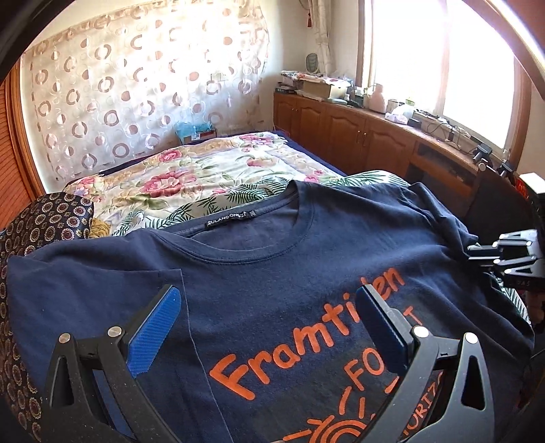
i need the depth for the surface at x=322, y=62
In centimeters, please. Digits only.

138.4

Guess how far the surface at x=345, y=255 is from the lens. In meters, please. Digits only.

0.200

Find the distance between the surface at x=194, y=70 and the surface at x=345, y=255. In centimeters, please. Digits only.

180.6

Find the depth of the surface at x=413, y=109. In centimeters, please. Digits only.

100.9

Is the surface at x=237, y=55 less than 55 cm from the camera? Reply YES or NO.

NO

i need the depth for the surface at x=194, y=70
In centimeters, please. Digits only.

125.9

